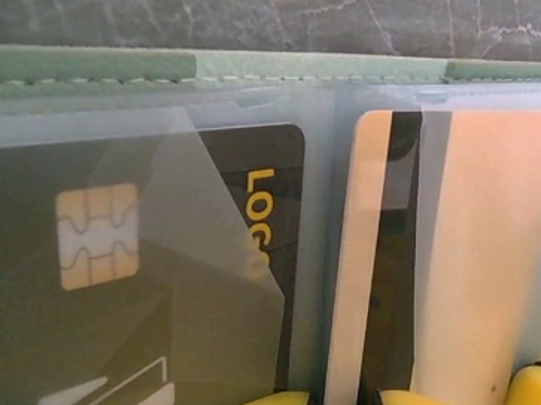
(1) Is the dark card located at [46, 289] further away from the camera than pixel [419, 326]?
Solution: nope
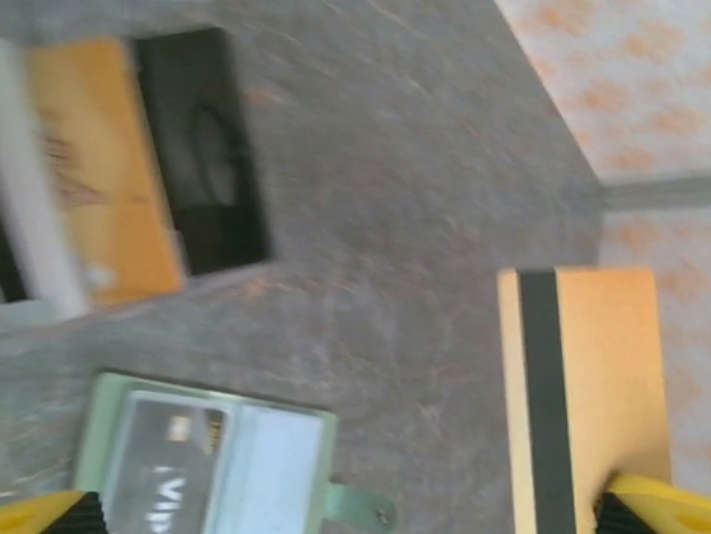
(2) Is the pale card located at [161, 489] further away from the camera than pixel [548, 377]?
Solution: yep
